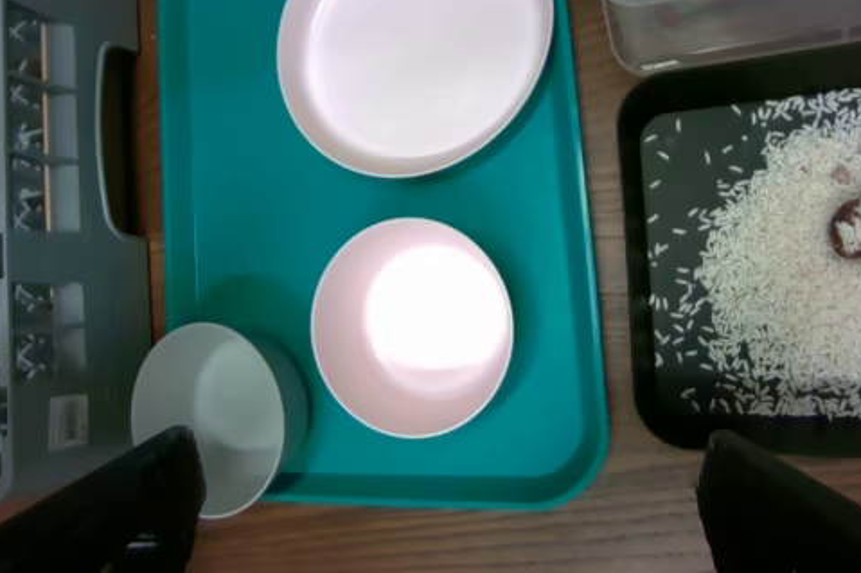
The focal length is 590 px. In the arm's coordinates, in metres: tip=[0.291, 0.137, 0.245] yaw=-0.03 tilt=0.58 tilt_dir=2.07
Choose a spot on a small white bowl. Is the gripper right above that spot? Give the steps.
Small white bowl: at (410, 300)
Spot straight below the gripper: (587, 339)
Offset right in the picture ≈ -0.106 m
Offset up in the picture ≈ 0.020 m
Picture right, in the arm's axes = (cos(yaw), sin(yaw)) = (cos(-0.03), sin(-0.03)) = (1.000, -0.030)
Picture up, in the arm's axes = (-sin(yaw), cos(yaw)) = (0.030, 1.000)
Move = offset right · picture right + offset up · picture up = -0.106 · (1.000, -0.030) + 0.020 · (0.030, 1.000) = (-0.105, 0.023) m
Target = tip + move = (0.291, 0.137) + (-0.105, 0.023) = (0.186, 0.160) m
Length of the move = √((-0.105)² + 0.023²) = 0.107 m
Lined up (within 0.02 m)? 0.107 ≥ 0.02, so no
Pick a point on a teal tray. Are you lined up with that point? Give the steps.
Teal tray: at (266, 205)
Spot straight below the gripper: (587, 339)
Offset right in the picture ≈ -0.224 m
Offset up in the picture ≈ 0.085 m
Picture right, in the arm's axes = (cos(yaw), sin(yaw)) = (cos(-0.03), sin(-0.03)) = (1.000, -0.030)
Picture up, in the arm's axes = (-sin(yaw), cos(yaw)) = (0.030, 1.000)
Move = offset right · picture right + offset up · picture up = -0.224 · (1.000, -0.030) + 0.085 · (0.030, 1.000) = (-0.221, 0.092) m
Target = tip + move = (0.291, 0.137) + (-0.221, 0.092) = (0.070, 0.229) m
Length of the move = √((-0.221)² + 0.092²) = 0.239 m
Lined up (within 0.02 m)? 0.239 ≥ 0.02, so no
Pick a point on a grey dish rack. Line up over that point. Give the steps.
Grey dish rack: at (11, 268)
Spot straight below the gripper: (587, 339)
Offset right in the picture ≈ -0.339 m
Offset up in the picture ≈ 0.038 m
Picture right, in the arm's axes = (cos(yaw), sin(yaw)) = (cos(-0.03), sin(-0.03)) = (1.000, -0.030)
Picture up, in the arm's axes = (-sin(yaw), cos(yaw)) = (0.030, 1.000)
Move = offset right · picture right + offset up · picture up = -0.339 · (1.000, -0.030) + 0.038 · (0.030, 1.000) = (-0.338, 0.048) m
Target = tip + move = (0.291, 0.137) + (-0.338, 0.048) = (-0.047, 0.185) m
Length of the move = √((-0.338)² + 0.048²) = 0.341 m
Lined up to begin with (within 0.02 m)? 0.341 ≥ 0.02, so no
